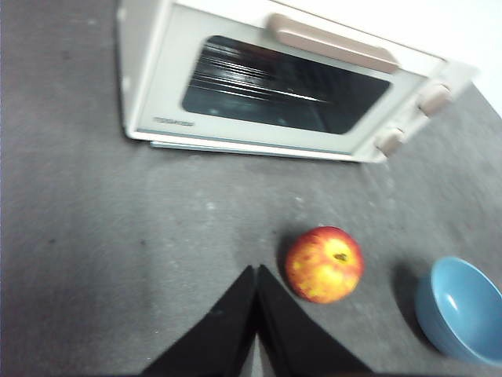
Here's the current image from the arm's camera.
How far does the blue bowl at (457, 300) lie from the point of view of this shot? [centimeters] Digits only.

45.5

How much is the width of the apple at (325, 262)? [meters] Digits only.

0.078

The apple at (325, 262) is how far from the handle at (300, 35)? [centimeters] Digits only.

20.1

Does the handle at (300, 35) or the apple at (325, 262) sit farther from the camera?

apple

